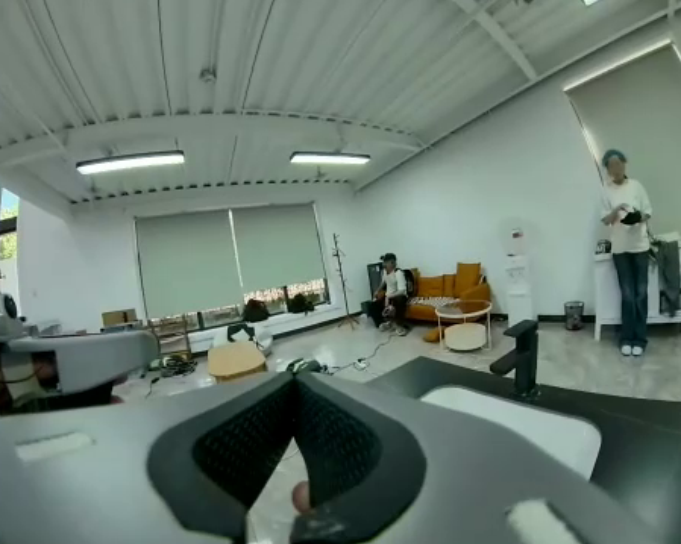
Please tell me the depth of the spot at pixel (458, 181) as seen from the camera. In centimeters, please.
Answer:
Depth: 286.3 centimeters.
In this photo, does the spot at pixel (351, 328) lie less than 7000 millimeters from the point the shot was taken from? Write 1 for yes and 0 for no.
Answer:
1
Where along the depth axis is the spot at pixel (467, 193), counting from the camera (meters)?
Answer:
The spot at pixel (467, 193) sits about 2.800 meters away.
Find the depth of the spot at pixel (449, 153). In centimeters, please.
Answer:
I'd say 284.7 centimeters.
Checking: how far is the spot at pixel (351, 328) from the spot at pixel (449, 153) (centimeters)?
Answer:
About 298.5 centimeters, straight-line.
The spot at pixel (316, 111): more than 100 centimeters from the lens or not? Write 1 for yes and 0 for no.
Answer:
1
